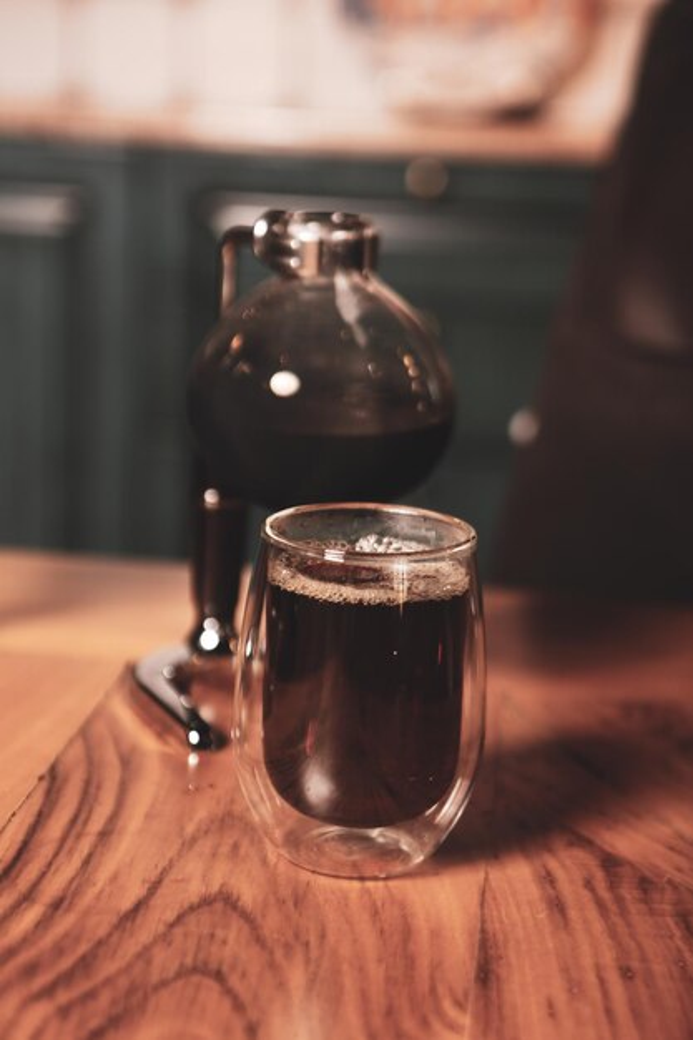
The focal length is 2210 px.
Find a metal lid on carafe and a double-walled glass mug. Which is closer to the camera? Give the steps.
Metal lid on carafe: at (314, 241), depth ≈ 88.1 cm
Double-walled glass mug: at (359, 686), depth ≈ 73.4 cm
Compare the depths: 73.4 < 88.1
Closer: double-walled glass mug
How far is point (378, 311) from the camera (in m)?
0.895
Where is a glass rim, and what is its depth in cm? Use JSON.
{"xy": [369, 557], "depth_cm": 72.6}
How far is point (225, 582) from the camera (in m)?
0.918
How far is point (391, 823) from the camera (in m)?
0.749
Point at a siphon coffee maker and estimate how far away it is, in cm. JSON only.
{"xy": [294, 414], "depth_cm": 87.6}
